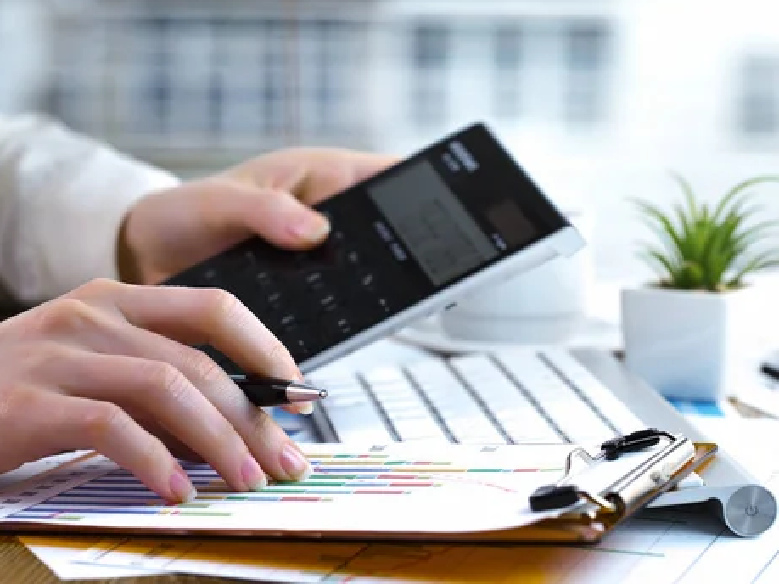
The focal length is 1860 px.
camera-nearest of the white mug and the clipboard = The clipboard
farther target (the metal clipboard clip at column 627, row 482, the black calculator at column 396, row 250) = The black calculator
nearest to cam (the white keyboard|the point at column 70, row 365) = The point at column 70, row 365
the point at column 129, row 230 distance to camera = 1.071 m
